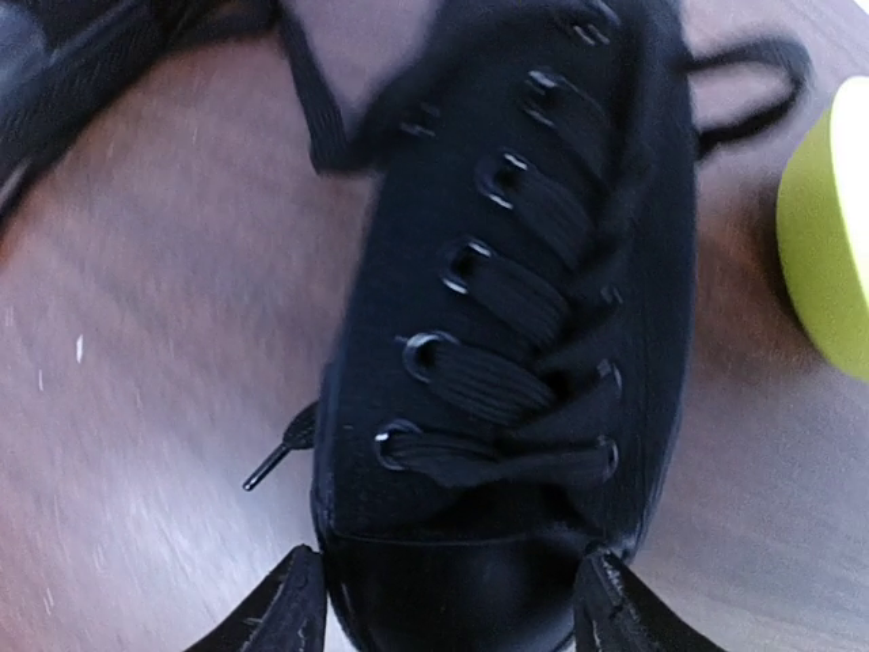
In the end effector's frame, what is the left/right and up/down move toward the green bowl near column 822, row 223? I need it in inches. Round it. Right: 4 in and up: 3 in.
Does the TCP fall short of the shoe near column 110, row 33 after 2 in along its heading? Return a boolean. True
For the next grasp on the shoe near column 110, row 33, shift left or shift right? Left.
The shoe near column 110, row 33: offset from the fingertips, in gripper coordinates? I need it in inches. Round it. Left: 4 in, up: 5 in and forward: 3 in.
